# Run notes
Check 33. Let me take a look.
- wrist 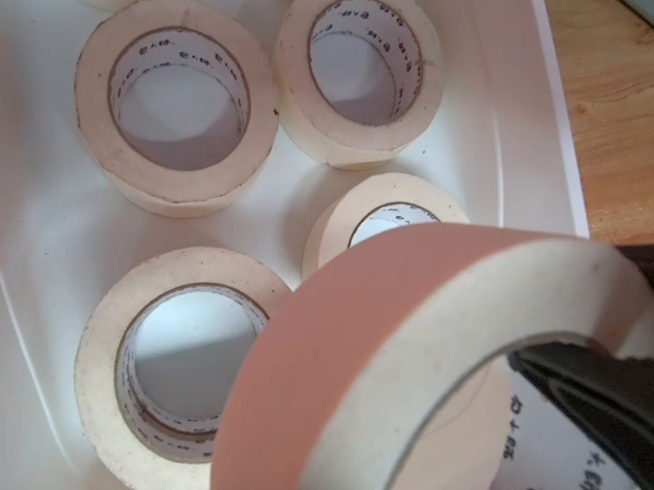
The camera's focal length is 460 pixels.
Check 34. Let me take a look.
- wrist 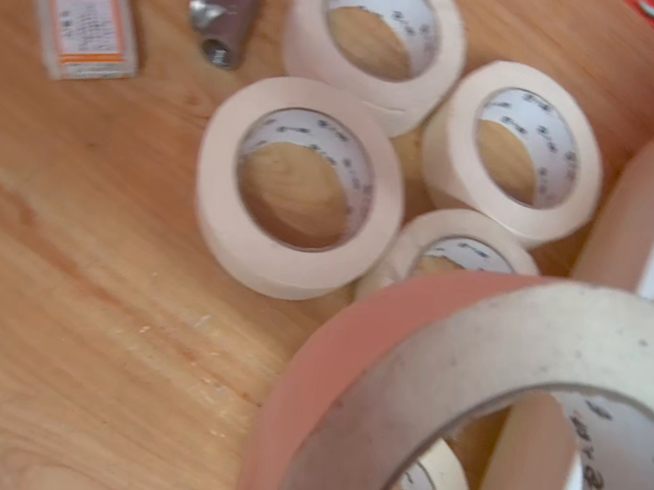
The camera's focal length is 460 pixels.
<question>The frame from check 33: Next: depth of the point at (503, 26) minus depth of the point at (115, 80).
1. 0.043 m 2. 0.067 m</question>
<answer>2. 0.067 m</answer>
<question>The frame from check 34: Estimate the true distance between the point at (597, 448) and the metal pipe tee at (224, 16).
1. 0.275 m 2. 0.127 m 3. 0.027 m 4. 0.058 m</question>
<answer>1. 0.275 m</answer>
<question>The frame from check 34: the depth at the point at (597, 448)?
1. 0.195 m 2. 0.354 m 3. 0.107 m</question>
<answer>3. 0.107 m</answer>
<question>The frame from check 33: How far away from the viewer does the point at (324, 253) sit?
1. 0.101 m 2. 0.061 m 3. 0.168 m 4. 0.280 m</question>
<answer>4. 0.280 m</answer>
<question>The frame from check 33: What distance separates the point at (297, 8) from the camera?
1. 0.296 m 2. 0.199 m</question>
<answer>1. 0.296 m</answer>
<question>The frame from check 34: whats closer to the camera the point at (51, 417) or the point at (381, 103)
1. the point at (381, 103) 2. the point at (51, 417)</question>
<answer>2. the point at (51, 417)</answer>
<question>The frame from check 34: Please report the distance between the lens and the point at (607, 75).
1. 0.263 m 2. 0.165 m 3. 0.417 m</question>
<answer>3. 0.417 m</answer>
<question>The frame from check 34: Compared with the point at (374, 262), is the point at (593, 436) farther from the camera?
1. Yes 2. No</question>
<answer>2. No</answer>
